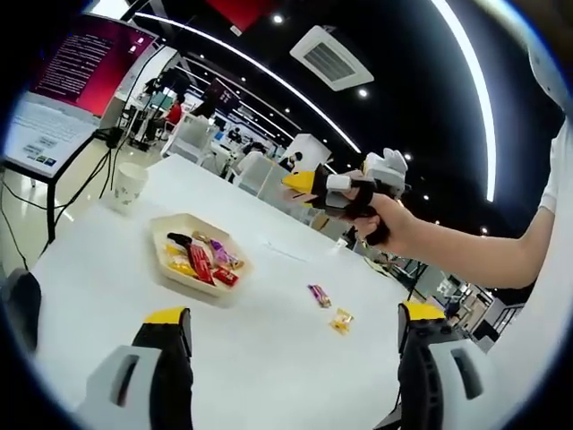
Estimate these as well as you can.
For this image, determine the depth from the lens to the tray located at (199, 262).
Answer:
It's roughly 279 mm from the lens.
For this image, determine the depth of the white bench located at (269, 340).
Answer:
It's roughly 253 mm from the lens.
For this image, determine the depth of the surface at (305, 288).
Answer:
It's roughly 503 mm from the lens.
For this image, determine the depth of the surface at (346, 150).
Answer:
It's roughly 5328 mm from the lens.
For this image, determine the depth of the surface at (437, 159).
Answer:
It's roughly 2797 mm from the lens.
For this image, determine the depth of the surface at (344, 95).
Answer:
It's roughly 2951 mm from the lens.
